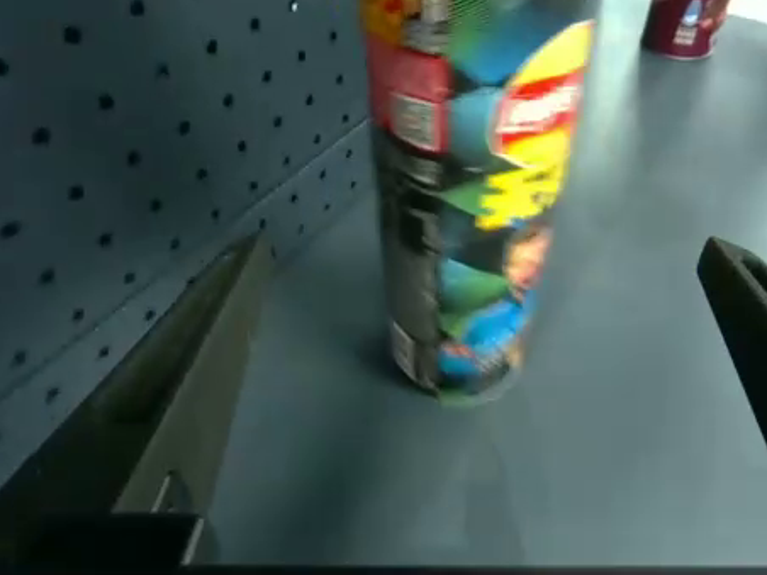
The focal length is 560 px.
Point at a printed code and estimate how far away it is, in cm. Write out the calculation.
Location: (411, 111)
Edge pixels: (414, 99), (414, 145)
Apparent size = 145 - 99 = 46 px
True size ≈ 1.5 cm
Distance from the camera = focal length × true size / apparent size = 560 × 1.5 / 46 = 18.3 cm
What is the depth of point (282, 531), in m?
0.235
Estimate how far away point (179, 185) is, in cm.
24.9
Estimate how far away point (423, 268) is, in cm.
21.4
